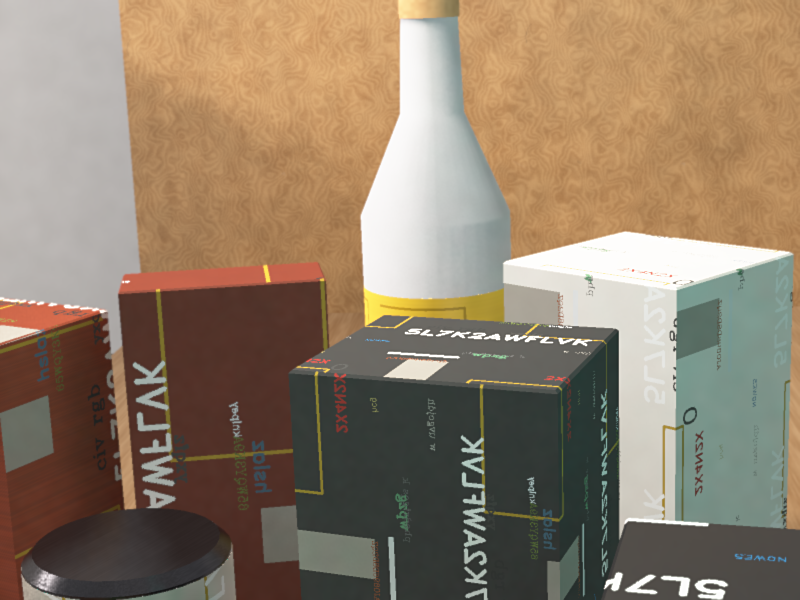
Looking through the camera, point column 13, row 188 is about 3.34 m away.
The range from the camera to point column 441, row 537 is 0.36 m.
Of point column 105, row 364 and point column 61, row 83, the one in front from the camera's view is point column 105, row 364.
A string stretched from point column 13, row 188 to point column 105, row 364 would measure 2.86 m.
